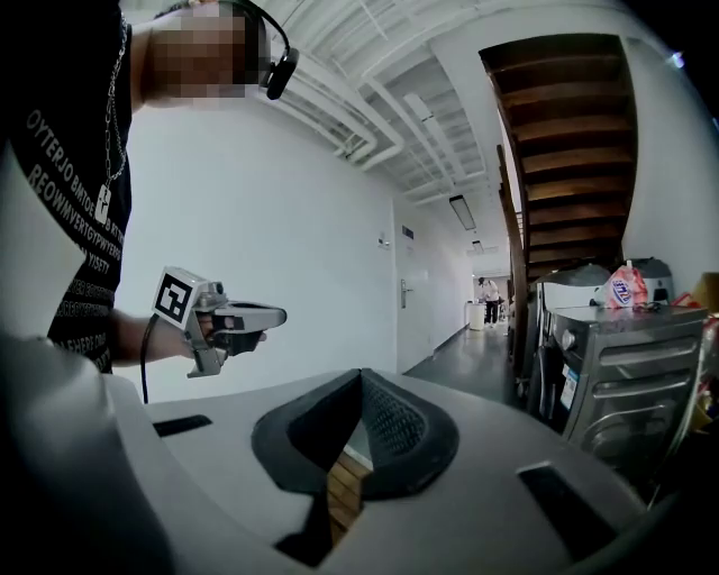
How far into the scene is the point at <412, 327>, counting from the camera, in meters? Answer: 2.068 m
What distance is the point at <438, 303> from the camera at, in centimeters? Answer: 279.8 cm
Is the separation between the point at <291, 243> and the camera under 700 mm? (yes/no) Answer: No
